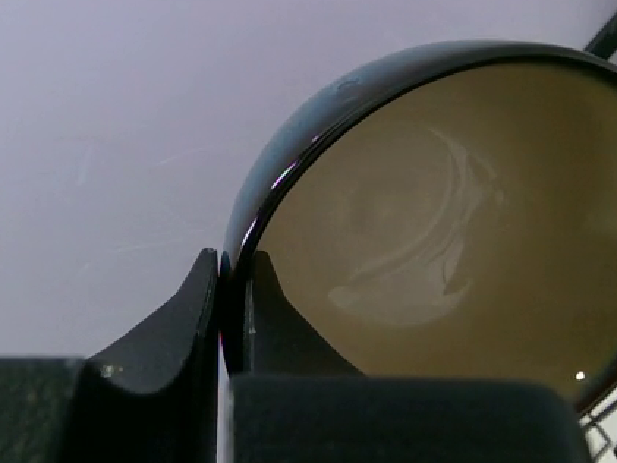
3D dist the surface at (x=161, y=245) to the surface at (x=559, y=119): 234 millimetres
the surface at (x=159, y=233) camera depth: 329 millimetres
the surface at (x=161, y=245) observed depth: 330 millimetres
